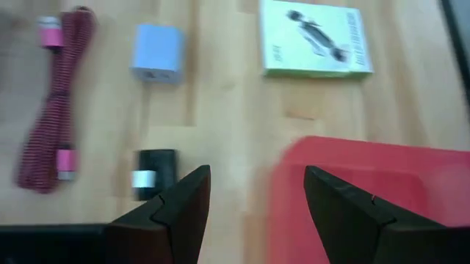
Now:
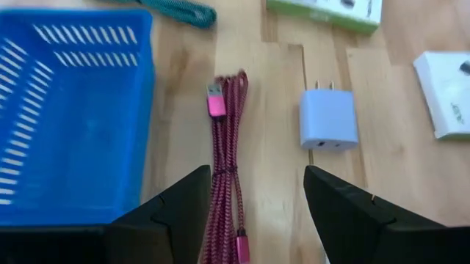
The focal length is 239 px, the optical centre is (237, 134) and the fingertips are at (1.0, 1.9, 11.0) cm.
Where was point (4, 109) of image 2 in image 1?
out of view
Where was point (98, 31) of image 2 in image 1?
out of view
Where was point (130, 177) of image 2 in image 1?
out of view
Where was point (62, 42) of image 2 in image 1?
out of view
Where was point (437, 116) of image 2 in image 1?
[263, 55]
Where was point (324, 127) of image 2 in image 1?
[148, 57]
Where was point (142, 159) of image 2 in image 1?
out of view
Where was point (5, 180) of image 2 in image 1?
out of view
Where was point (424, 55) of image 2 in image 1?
[263, 1]
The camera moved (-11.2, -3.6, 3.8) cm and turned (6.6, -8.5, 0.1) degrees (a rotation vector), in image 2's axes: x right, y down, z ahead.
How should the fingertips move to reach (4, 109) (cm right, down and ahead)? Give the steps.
In image 1: out of view, so can't triangulate
Depth ≈ 16.9 cm
Right of the camera ≈ -16.7 cm
Down from the camera ≈ -1.8 cm
Offset = (right, down, depth) − fingertips = (-16.7, -1.8, 16.9) − (1.0, 1.9, 11.0) = (-17.7, -3.7, 5.9) cm
Between the fingers? no
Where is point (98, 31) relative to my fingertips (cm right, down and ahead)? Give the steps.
In image 1: out of view, so can't triangulate
Depth ≈ 18.5 cm
Right of the camera ≈ -10.9 cm
Down from the camera ≈ -8.1 cm
Offset = (right, down, depth) − fingertips = (-10.9, -8.1, 18.5) − (1.0, 1.9, 11.0) = (-11.9, -10.0, 7.5) cm
Between the fingers? no
